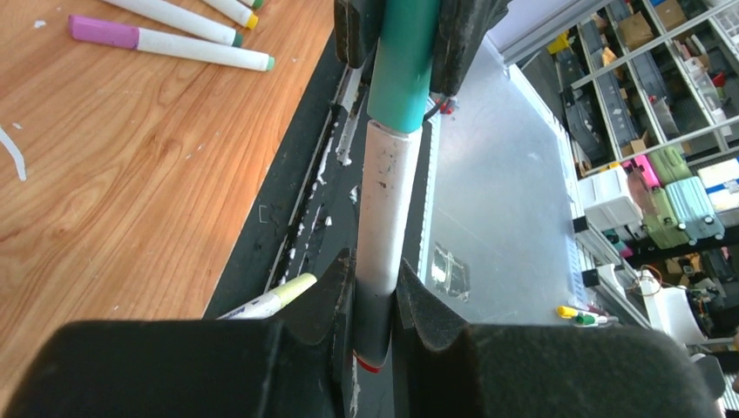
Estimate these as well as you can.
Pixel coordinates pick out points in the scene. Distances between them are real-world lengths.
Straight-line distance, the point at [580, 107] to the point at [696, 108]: 1.09 m.
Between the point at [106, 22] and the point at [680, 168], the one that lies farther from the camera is the point at [680, 168].
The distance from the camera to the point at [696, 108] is 3.82 m.
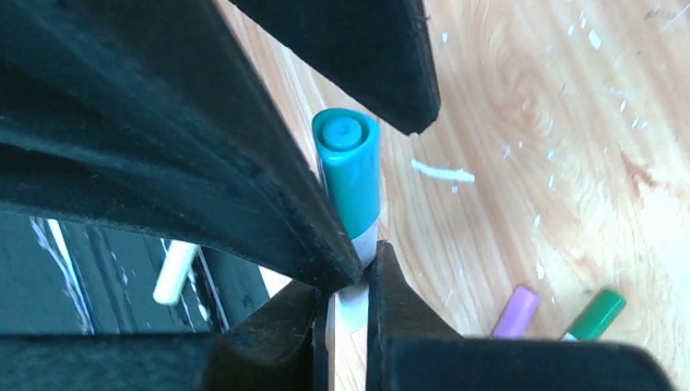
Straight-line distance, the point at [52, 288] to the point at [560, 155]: 0.28 m.
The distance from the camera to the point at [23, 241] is 0.27 m.
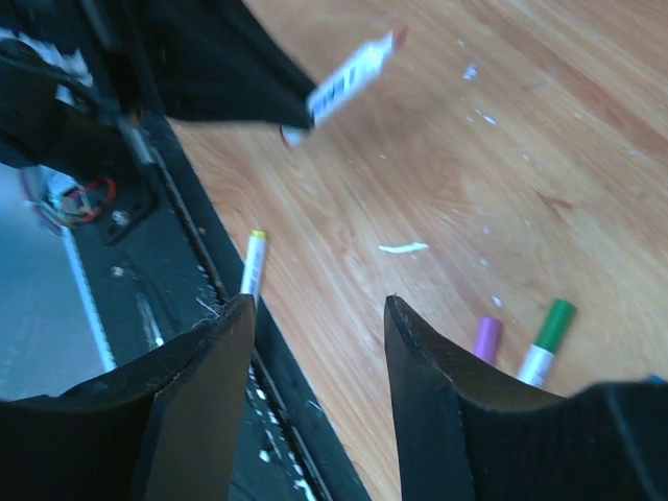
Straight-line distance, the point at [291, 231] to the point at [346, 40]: 0.17 m.
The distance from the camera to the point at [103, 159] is 0.44 m.
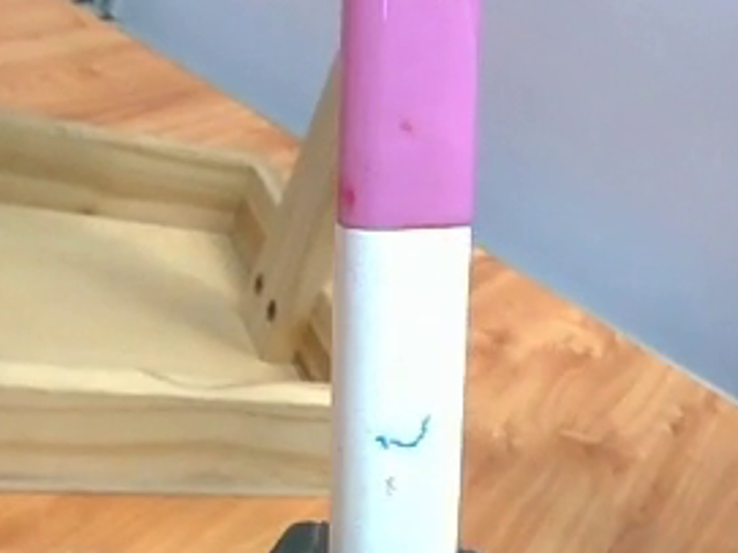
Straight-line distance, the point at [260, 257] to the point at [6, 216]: 0.14 m.
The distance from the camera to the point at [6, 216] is 0.63 m.
